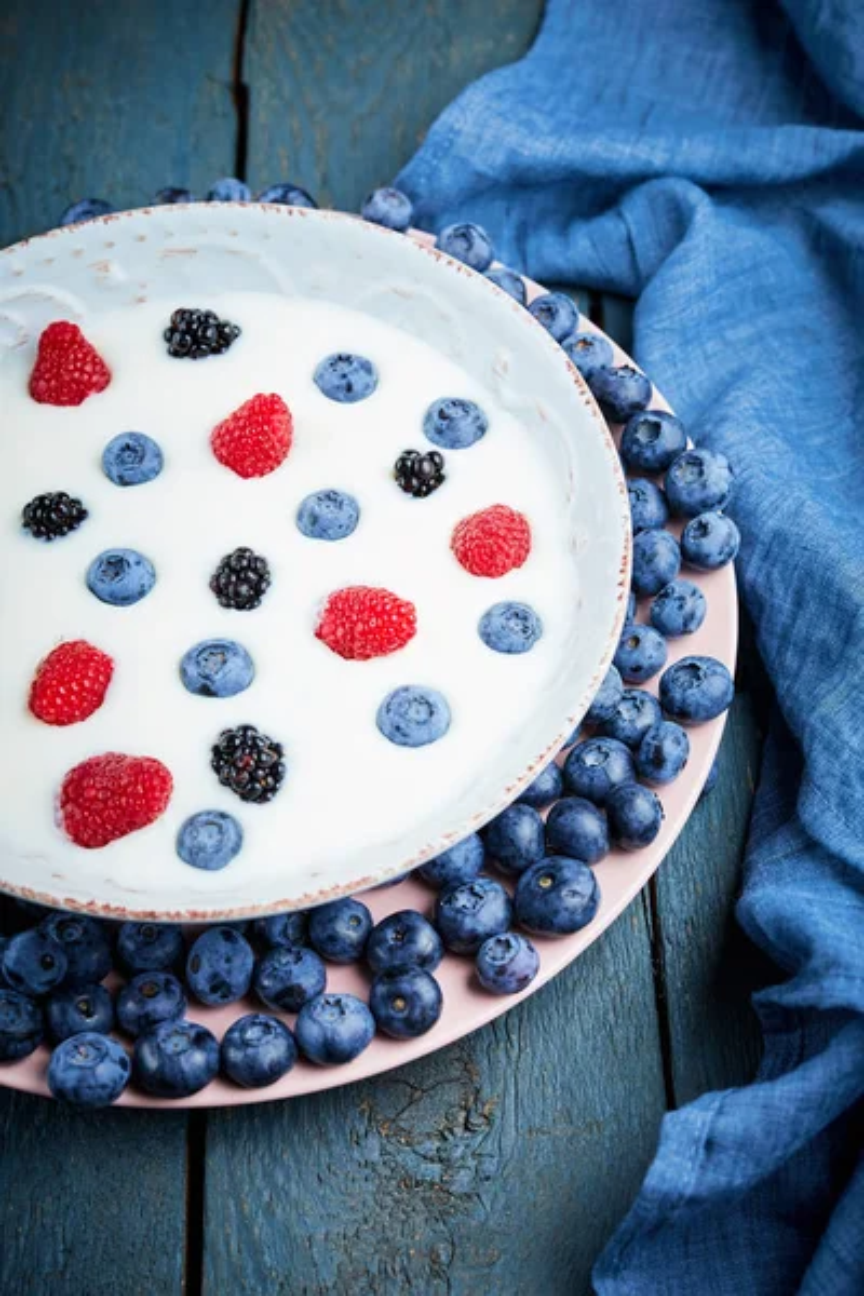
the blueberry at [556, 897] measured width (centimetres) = 1.6
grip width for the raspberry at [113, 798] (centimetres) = 1.5
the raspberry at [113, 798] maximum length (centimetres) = 2.2
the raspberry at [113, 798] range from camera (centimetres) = 41.8
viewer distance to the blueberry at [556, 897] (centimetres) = 43.5
